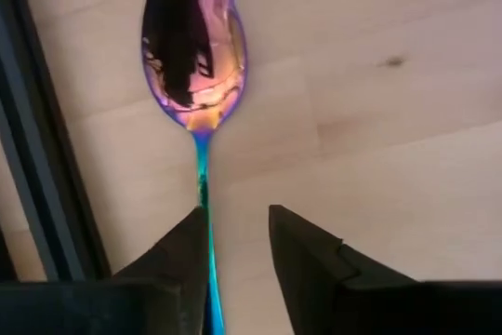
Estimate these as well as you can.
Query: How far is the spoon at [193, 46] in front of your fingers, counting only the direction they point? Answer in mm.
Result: 35 mm
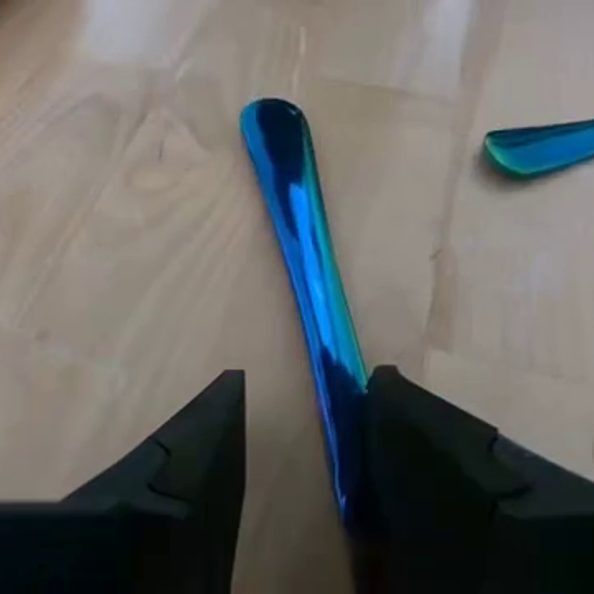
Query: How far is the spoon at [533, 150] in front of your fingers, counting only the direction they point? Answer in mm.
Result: 44 mm
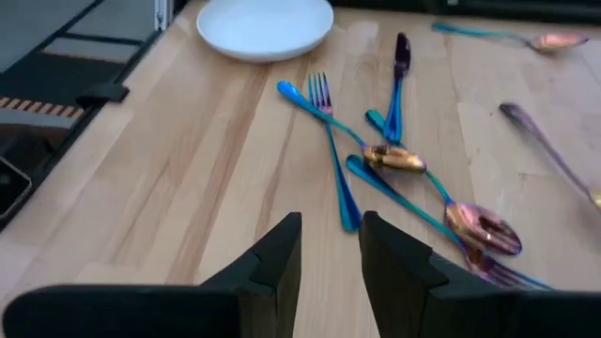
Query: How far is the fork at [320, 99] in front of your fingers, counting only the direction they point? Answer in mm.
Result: 279 mm
